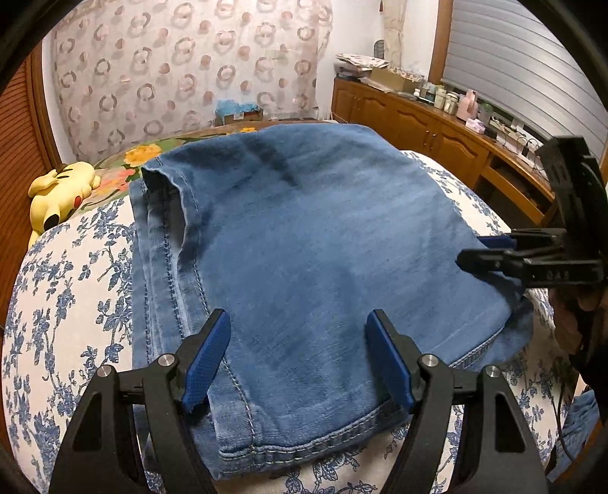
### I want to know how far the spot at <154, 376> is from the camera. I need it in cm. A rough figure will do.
I'd say 6 centimeters.

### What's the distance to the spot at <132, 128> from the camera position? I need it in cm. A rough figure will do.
123 centimeters from the camera.

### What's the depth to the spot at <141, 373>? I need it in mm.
The depth is 65 millimeters.

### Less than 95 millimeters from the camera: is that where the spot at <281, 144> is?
No.

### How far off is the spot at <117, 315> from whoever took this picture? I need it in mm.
Close to 134 millimeters.

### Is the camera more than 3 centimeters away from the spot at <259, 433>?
Yes.

